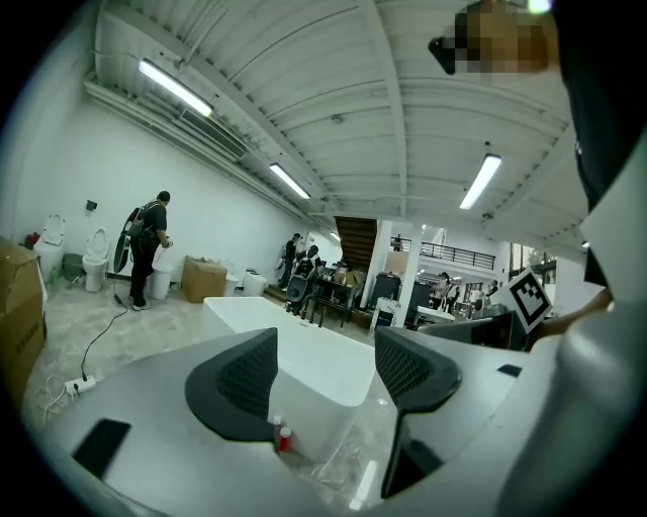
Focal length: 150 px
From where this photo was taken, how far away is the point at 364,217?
Looks like 3.81 meters.

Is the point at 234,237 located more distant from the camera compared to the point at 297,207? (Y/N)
N

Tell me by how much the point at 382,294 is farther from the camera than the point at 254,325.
It's 2.35 meters deeper.

